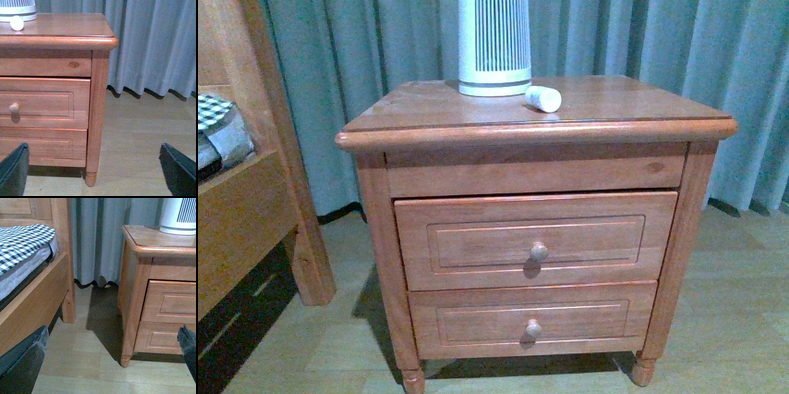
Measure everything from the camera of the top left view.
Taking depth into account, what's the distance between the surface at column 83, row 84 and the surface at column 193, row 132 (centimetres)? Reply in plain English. A straight line from the surface at column 83, row 84 to the surface at column 193, row 132 would be 74.3 centimetres long.
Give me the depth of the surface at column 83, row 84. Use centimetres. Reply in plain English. Measured from the camera, the surface at column 83, row 84 is 49.0 centimetres away.
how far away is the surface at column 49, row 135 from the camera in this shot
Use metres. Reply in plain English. In this image, the depth of the surface at column 49, row 135 is roughly 0.568 metres.
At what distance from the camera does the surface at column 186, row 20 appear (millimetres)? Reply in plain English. The z-distance from the camera to the surface at column 186, row 20 is 1038 millimetres.
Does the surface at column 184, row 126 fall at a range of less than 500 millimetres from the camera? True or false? False
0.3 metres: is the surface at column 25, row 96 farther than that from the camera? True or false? True
